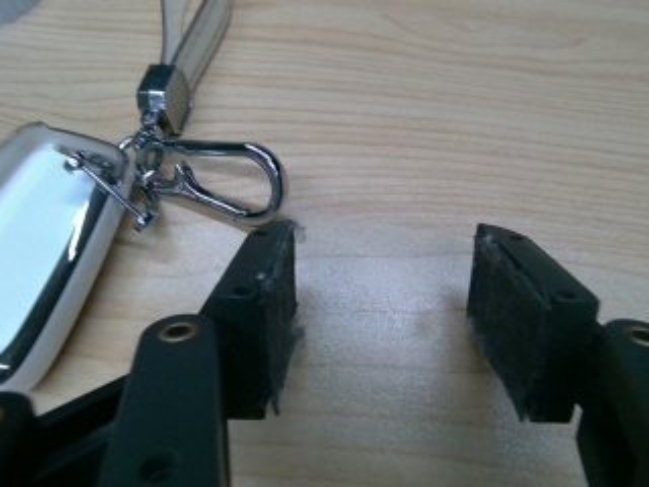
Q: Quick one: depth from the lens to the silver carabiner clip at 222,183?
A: around 5.2 in
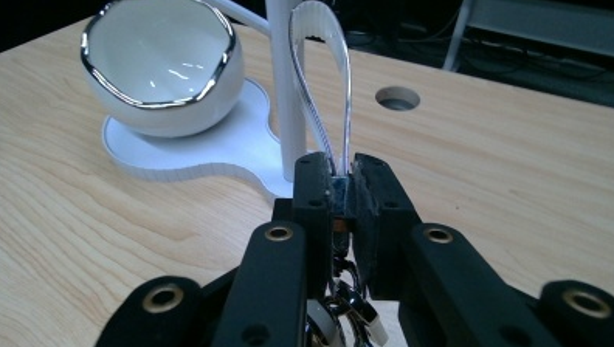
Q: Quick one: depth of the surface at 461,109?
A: around 14.2 in
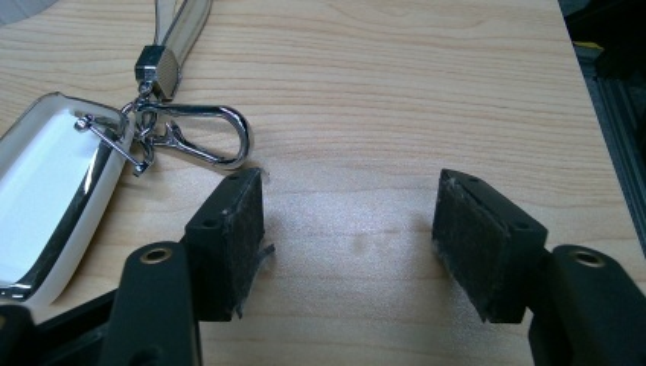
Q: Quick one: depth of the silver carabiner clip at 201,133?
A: around 5.0 in
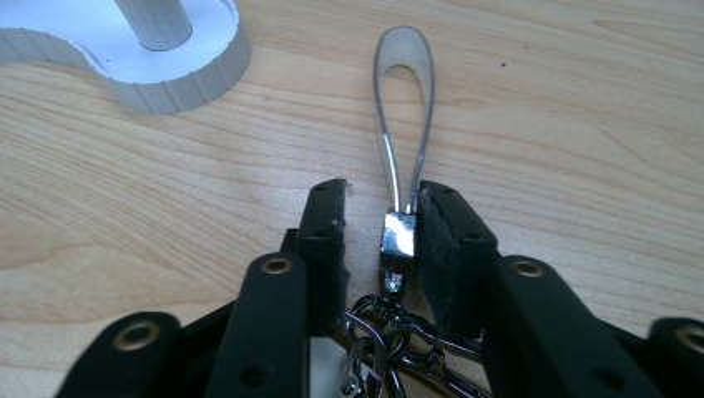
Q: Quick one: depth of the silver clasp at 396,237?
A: around 3.4 in
